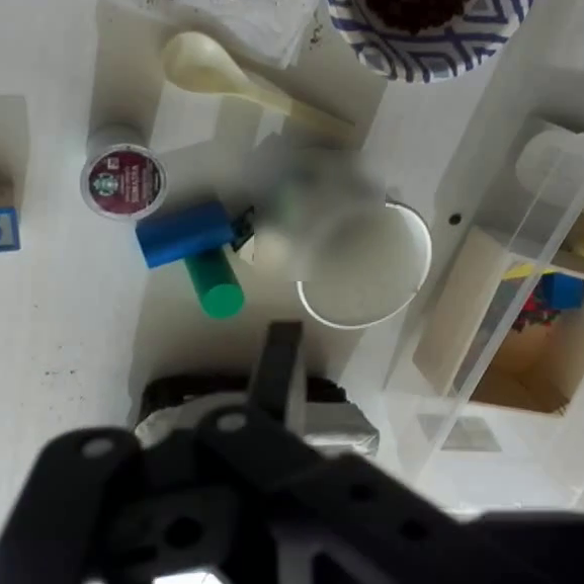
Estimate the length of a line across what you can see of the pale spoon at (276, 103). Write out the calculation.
True size ≈ 13.2 cm
Opposite edges: (163, 46), (340, 135)
Apparent size = sqrt((340 - 163)^2 + (135 - 46)^2) = 198 px
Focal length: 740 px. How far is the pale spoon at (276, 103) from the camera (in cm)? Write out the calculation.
Distance from the camera = focal length * true size / apparent size = 740 * 13.2 / 198 = 49.3 cm
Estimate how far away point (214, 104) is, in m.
0.478
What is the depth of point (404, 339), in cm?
64.9
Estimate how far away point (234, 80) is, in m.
0.464
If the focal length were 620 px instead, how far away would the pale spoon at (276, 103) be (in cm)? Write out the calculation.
Distance from the camera = focal length * true size / apparent size = 620 * 13.2 / 198 = 41.3 cm
